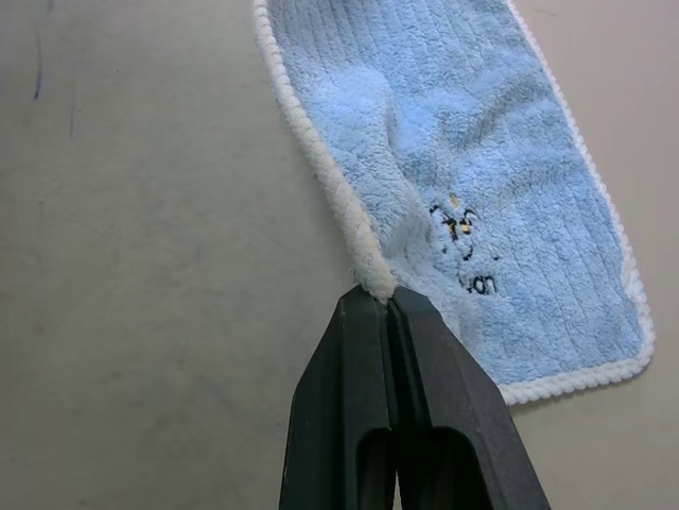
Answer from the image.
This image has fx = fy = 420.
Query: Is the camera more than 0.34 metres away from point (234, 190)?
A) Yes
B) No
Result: B
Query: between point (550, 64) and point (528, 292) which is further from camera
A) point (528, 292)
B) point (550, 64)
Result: B
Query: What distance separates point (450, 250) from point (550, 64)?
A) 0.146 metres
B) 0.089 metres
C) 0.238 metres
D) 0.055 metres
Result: A
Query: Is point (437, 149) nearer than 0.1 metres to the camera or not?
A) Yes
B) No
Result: B
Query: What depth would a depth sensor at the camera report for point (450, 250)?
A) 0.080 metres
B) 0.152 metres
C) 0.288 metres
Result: B
